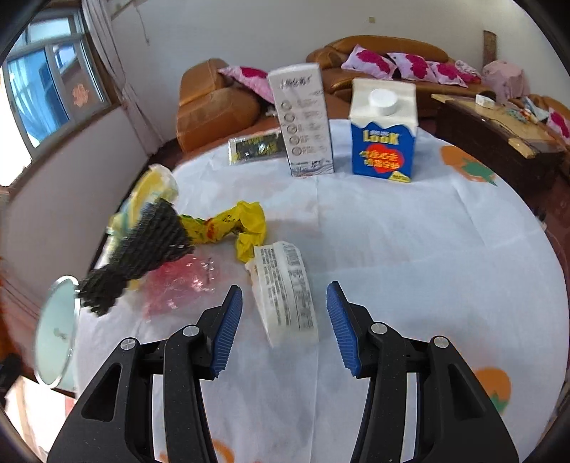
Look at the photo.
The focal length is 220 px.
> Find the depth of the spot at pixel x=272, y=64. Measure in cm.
approximately 188.9 cm
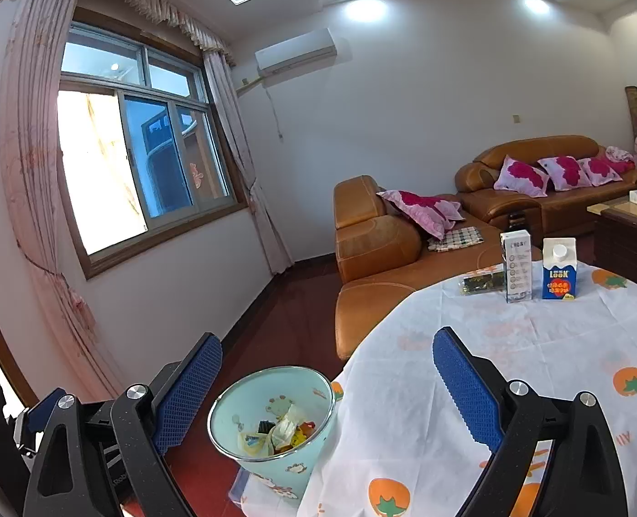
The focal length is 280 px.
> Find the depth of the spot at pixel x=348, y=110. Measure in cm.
approximately 250.7 cm
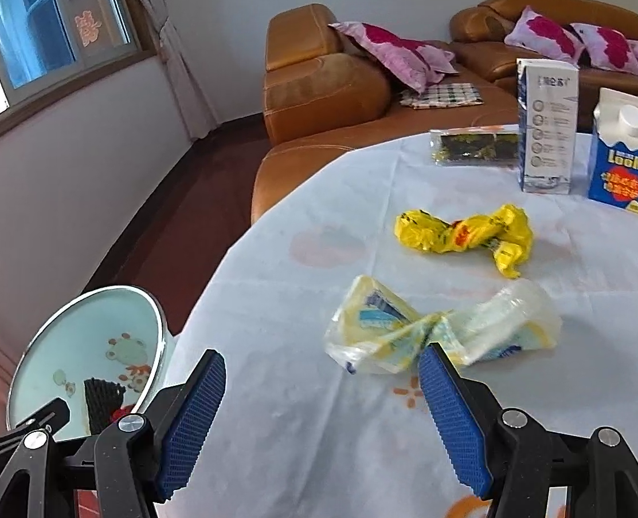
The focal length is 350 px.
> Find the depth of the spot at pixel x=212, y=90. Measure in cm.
approximately 235.4 cm
